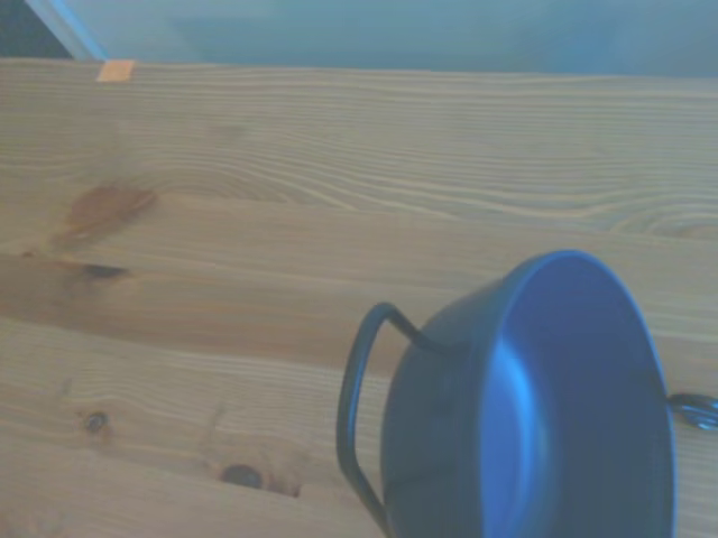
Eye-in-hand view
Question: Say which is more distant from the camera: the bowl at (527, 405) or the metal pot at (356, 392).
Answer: bowl

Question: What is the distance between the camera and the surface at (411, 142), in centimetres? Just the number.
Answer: 35.1

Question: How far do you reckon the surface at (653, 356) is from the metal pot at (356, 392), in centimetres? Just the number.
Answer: 14.1

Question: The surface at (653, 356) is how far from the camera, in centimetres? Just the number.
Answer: 25.6

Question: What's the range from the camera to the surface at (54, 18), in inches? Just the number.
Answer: 34.5

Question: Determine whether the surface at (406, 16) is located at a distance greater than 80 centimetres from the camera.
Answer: No

